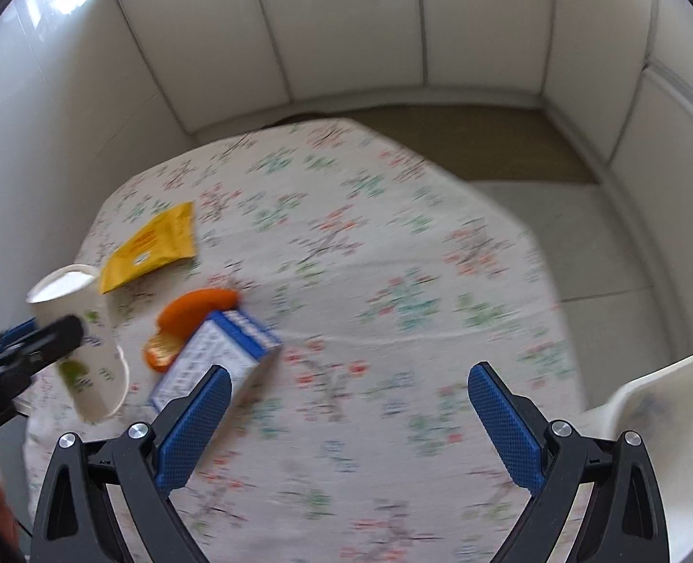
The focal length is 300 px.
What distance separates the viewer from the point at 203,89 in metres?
0.69

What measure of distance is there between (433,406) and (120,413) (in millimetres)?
263

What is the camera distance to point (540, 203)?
0.54 metres

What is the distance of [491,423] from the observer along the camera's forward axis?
82 millimetres

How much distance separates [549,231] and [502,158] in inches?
9.52

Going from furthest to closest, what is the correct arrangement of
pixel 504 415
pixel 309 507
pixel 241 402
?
1. pixel 241 402
2. pixel 309 507
3. pixel 504 415

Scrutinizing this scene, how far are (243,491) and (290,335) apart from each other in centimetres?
11.7

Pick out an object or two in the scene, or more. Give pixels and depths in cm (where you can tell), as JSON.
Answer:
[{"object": "white chair", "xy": [667, 425]}, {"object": "cup", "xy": [97, 371]}, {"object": "yellow packet", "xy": [155, 247], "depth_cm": 24.7}]

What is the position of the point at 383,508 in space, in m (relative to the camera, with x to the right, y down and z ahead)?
(0.021, 0.133, 0.135)

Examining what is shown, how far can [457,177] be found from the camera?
0.61m

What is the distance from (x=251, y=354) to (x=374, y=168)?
0.666 ft

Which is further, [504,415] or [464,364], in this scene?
[464,364]

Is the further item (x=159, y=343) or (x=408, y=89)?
(x=408, y=89)

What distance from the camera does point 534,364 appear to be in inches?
6.30

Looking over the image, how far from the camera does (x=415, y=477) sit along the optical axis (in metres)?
0.14

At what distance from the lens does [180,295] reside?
0.770ft

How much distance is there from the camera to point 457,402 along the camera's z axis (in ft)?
0.52

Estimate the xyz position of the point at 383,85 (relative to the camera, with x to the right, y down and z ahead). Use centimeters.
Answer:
(10.6, -57.4, 72.2)
